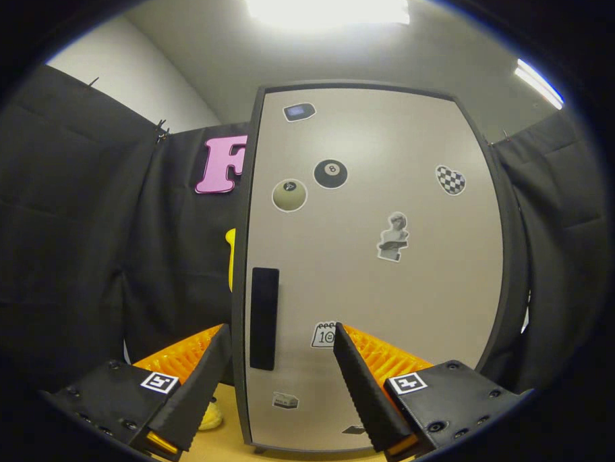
Let me know the depth of the closed cabinet door near <370, 259>. (in inches) Just the number.
10
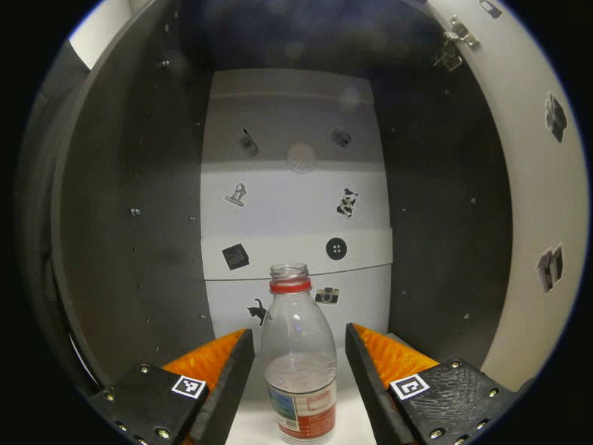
Let me know the depth of the spot at <324, 257>. (in inches) Just the number.
16
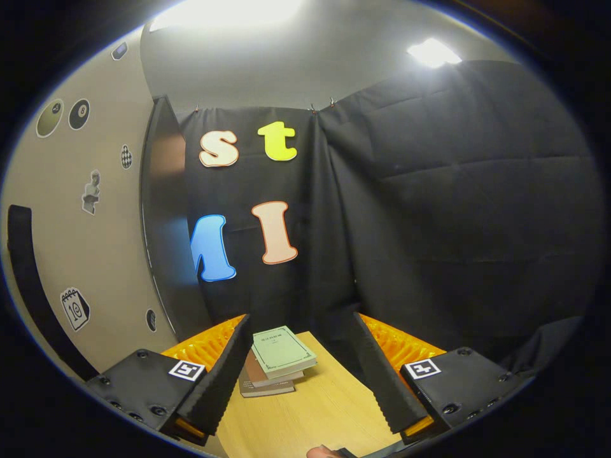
Let me know the depth of the spot at <276, 331>. (in inches) Just the number.
26
